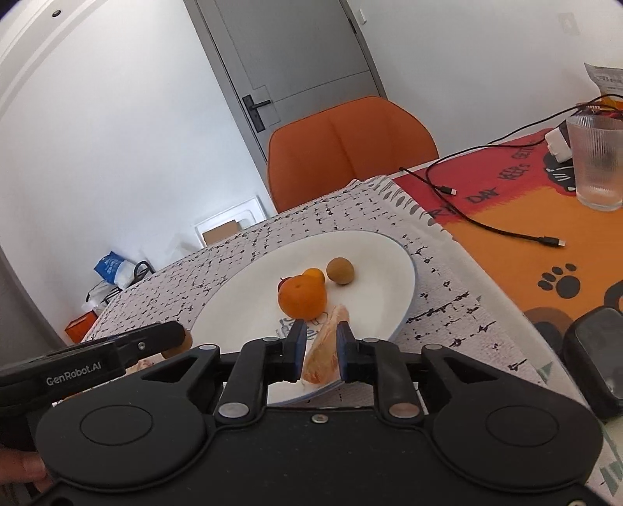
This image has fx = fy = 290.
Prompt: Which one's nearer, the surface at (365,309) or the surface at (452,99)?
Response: the surface at (365,309)

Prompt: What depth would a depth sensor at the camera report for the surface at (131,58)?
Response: 47.3 in

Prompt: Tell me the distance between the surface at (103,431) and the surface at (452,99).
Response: 48.5 in

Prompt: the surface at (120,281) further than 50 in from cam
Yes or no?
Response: yes

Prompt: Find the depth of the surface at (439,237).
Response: 10.8 in

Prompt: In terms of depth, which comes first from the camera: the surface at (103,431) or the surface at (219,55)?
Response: the surface at (103,431)

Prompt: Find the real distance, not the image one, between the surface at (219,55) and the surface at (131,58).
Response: 23.9 in

